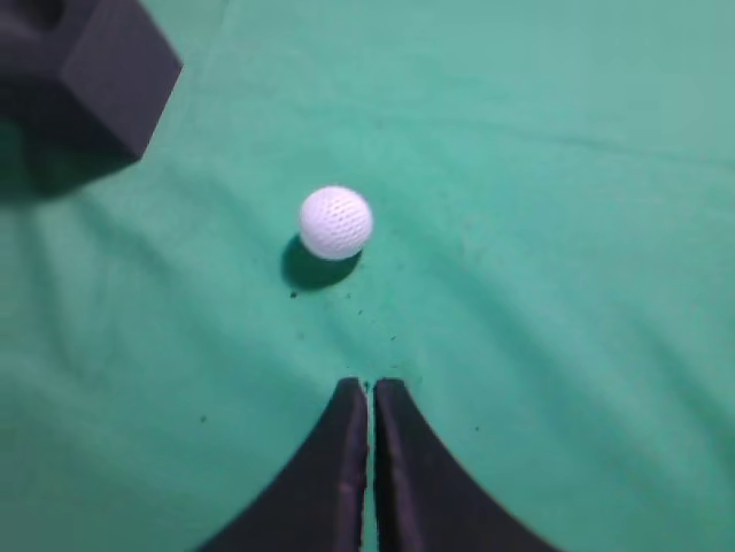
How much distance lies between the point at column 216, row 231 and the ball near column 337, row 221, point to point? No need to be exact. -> approx. 3 inches
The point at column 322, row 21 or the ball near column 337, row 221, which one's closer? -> the ball near column 337, row 221
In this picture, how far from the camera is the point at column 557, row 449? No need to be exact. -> approx. 10 inches
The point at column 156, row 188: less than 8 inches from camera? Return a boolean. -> false
